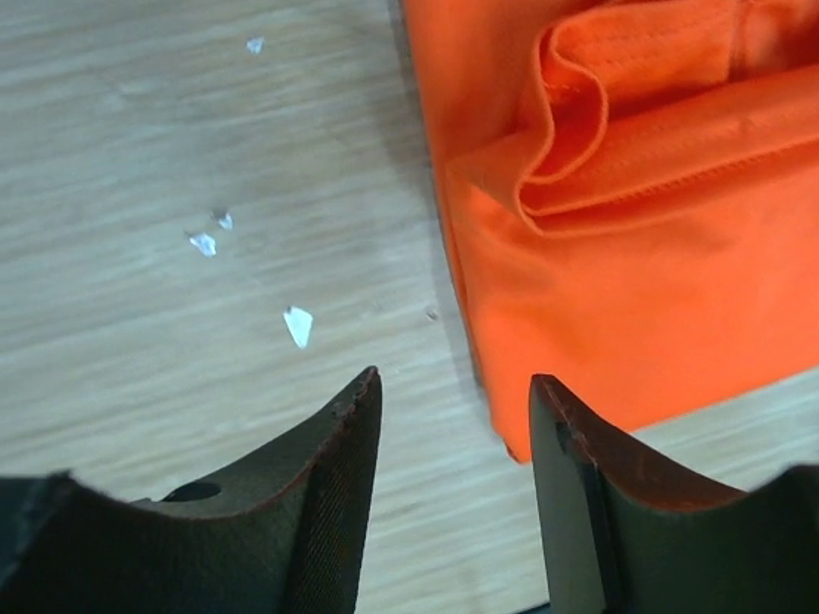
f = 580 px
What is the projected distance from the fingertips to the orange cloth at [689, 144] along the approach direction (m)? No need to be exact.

About 0.06 meters.

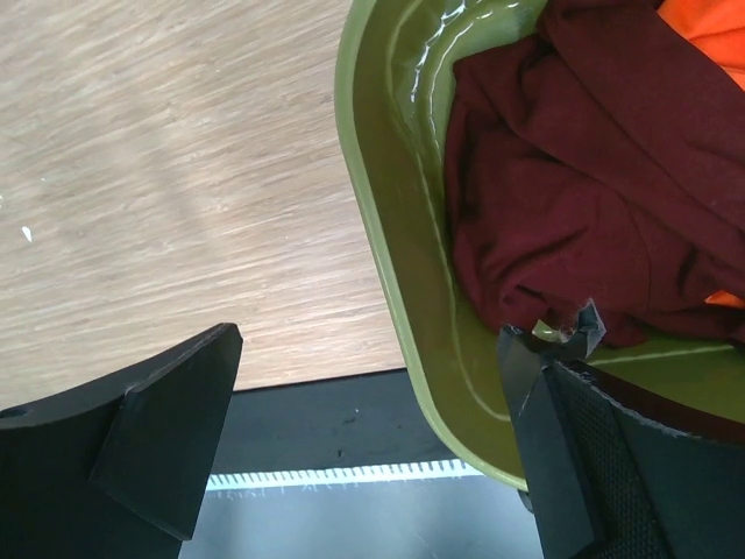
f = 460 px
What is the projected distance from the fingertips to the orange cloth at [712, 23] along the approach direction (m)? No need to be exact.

About 0.18 meters.

